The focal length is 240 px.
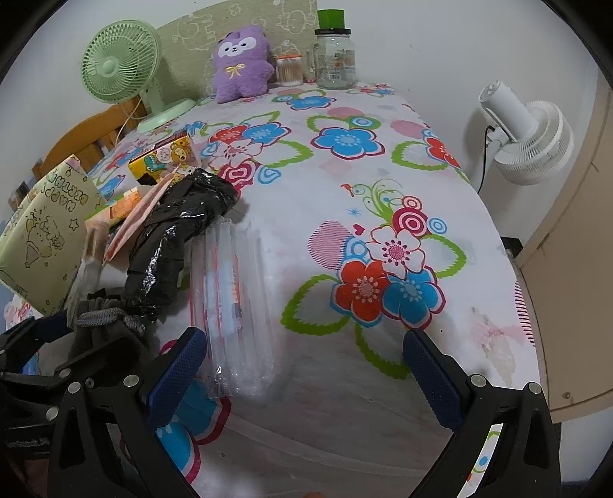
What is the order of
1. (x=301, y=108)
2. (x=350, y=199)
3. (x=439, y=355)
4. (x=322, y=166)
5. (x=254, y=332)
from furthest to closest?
(x=301, y=108) → (x=322, y=166) → (x=350, y=199) → (x=254, y=332) → (x=439, y=355)

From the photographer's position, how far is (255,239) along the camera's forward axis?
0.163 metres

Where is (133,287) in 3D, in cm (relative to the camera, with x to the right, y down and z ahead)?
(-10.6, 1.6, 11.7)

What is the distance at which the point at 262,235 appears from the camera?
16.4cm

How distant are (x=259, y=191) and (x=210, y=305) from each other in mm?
107

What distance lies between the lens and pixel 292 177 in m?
0.202

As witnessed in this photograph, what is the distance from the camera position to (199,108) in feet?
1.419

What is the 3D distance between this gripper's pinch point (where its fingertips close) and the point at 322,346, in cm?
1.7

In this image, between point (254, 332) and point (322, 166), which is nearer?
point (254, 332)

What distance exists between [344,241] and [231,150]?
187mm

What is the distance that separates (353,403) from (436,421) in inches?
1.81

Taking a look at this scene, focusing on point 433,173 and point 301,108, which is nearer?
point 433,173

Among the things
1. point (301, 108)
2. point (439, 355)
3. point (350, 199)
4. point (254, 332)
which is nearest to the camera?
point (439, 355)

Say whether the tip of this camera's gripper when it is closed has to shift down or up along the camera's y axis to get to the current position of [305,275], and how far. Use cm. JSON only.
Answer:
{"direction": "up", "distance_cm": 2.9}

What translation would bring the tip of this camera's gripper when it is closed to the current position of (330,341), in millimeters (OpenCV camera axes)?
(13, 5, -11)

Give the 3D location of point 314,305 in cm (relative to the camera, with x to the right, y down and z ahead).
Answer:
(0.5, 2.4, 13.1)

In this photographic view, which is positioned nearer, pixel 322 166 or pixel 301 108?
pixel 322 166

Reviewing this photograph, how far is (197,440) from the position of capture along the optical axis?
0.289ft

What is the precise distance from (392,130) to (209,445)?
349 mm

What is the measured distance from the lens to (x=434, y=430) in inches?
3.24

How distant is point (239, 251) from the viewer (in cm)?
15.9

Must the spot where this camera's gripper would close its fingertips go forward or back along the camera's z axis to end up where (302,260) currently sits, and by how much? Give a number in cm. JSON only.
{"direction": "forward", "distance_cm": 2.0}

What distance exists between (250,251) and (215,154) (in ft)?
0.547

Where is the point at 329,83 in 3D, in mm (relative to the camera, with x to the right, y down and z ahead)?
(51, -362, 375)

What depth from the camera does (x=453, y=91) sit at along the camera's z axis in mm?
432

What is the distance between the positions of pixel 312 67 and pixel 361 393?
23.38 inches

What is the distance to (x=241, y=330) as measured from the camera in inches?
4.94
